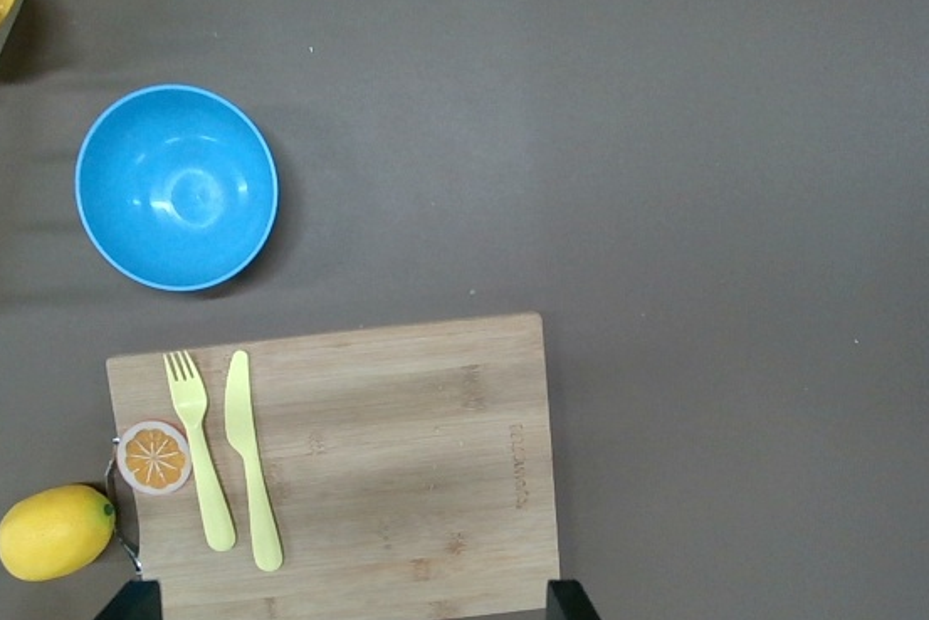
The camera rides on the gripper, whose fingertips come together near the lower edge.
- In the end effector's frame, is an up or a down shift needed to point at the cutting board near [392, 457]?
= down
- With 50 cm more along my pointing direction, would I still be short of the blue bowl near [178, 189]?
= no
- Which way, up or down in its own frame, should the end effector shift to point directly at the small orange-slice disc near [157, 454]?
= down
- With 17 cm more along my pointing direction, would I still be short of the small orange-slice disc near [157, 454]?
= yes
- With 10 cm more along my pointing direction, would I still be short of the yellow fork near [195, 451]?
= yes
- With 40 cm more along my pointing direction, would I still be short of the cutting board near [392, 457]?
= no
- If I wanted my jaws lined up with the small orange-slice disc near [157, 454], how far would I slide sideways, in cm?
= 17.2 to the left
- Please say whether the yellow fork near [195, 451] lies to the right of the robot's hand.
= no
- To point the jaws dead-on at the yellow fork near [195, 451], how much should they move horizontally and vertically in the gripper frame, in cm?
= 14.2 to the left; 4.4 down
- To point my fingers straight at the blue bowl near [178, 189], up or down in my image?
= up
